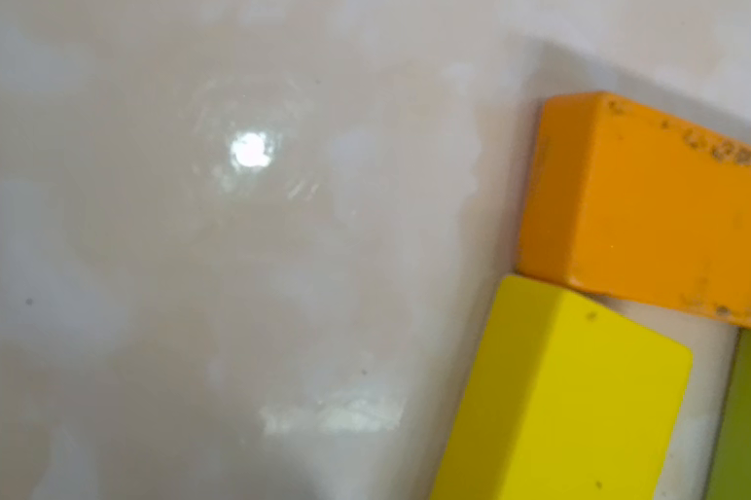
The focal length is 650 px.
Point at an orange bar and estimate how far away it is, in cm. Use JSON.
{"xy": [678, 219], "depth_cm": 10.3}
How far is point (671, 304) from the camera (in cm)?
10.3
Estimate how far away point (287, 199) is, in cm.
9.4
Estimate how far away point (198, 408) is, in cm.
9.0
